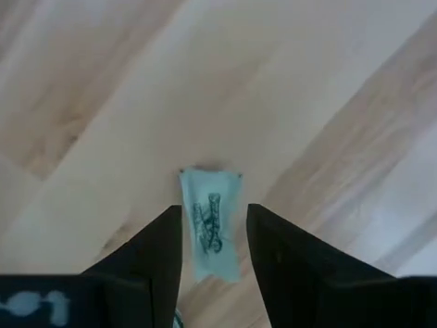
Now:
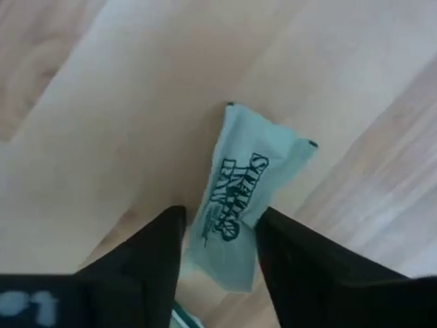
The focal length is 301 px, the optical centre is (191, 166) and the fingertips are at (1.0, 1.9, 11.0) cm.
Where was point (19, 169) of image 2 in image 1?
[50, 198]
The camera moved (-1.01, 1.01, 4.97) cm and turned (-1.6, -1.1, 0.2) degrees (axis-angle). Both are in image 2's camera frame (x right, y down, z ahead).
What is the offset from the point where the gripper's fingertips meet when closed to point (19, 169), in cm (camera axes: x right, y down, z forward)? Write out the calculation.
Same point in image 1: (50, 198)
Lens distortion: small
With the camera's turn undone = (50, 198) rotated by (1.6, 1.1, -0.2) degrees = (57, 190)
Shift in x = 57 − 19 = 38 px
Pixels from centre = 57 − 191 = -134 px
Depth = (focal length × move right − pixels from centre × move ahead) / shift = (301 × (-1.01) − (-134) × 4.97) / 38 = (-304.01 − (-665.98)) / 38 = 361.97 / 38 = 9.5 cm
Right of the camera = (x − centre x) × depth / focal length = (19 − 191) × 9.5 / 301 = -5.4 cm
Down from the camera = (y − centre y) × depth / focal length = (169 − 166) × 9.5 / 301 = 0.1 cm
From the fingertips = (right, down, depth) − fingertips = (-5.4, 0.1, 9.5) − (1.0, 1.9, 11.0) = (-6.4, -1.8, -1.5) cm
Between the fingers? no
